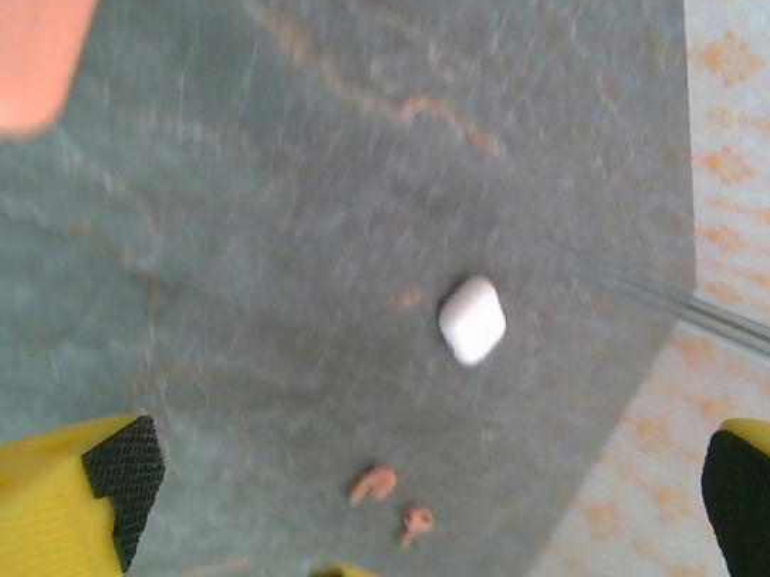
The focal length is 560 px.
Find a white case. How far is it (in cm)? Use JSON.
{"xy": [472, 319], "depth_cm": 34.9}
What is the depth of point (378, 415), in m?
0.347
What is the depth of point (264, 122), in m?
0.221
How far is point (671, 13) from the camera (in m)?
0.449
